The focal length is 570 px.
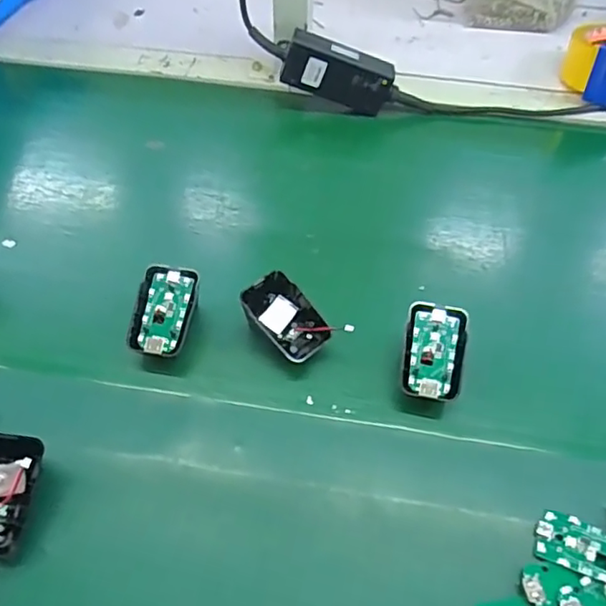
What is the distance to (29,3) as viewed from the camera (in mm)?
796

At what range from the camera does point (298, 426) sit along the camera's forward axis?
0.394 metres

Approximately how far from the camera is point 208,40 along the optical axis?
0.754 metres

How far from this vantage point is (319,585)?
1.092ft

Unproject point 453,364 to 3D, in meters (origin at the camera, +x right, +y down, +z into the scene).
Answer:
(0.108, 0.044, 0.408)

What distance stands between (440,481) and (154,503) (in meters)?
0.188

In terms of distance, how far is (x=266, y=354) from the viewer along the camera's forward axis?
1.478 feet

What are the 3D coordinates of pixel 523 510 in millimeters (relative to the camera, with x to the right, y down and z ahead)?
(142, 133, 366)

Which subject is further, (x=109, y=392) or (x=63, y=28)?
(x=63, y=28)

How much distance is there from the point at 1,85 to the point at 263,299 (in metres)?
0.573

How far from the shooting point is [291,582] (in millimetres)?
334

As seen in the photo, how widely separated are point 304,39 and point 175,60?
191mm

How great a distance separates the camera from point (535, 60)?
715mm

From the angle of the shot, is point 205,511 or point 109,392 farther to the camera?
point 109,392

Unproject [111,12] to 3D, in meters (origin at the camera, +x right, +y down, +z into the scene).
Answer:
(-0.261, -0.396, 0.776)

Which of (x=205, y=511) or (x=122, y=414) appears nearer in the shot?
(x=205, y=511)

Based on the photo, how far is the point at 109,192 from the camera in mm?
557

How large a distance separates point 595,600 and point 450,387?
148 millimetres

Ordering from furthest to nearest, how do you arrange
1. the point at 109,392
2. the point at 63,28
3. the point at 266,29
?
the point at 63,28 > the point at 266,29 > the point at 109,392

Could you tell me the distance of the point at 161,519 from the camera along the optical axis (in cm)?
35.8

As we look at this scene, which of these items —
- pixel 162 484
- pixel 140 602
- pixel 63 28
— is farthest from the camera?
pixel 63 28

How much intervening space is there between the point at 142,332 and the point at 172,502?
0.421 feet

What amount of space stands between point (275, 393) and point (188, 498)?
3.94 inches
